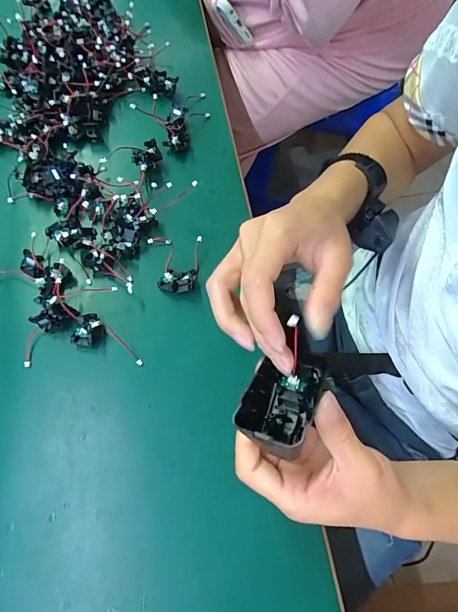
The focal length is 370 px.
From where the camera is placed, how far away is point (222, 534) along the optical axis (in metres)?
0.293

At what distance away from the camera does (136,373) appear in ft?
1.096

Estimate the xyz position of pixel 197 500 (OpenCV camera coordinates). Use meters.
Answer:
(-0.025, 0.153, 0.300)

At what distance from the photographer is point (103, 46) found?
0.438 metres

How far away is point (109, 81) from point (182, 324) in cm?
32.4

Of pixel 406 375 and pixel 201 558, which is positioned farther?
pixel 406 375

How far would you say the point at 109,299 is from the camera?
364 millimetres

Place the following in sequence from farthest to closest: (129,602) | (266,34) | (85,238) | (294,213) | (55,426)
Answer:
(266,34) > (85,238) > (55,426) > (129,602) > (294,213)

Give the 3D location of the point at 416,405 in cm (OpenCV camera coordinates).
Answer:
(20.4, 10.6, 40.3)

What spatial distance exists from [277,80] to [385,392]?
1.697 ft

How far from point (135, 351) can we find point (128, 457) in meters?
0.088

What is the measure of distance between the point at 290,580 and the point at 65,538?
17.1cm

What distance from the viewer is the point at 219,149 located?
1.388 ft

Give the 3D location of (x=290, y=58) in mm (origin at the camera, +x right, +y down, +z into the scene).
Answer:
(100, -409, 585)

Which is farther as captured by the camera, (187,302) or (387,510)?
(187,302)

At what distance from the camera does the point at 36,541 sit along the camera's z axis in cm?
28.5

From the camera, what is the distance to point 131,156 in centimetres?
39.7

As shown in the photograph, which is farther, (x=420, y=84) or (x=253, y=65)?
(x=253, y=65)

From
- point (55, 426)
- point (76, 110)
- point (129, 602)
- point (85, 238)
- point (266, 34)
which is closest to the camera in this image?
point (129, 602)

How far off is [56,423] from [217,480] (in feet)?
0.472

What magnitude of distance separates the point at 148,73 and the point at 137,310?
1.001ft

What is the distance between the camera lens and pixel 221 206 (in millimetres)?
399

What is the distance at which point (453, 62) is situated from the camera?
0.276 m
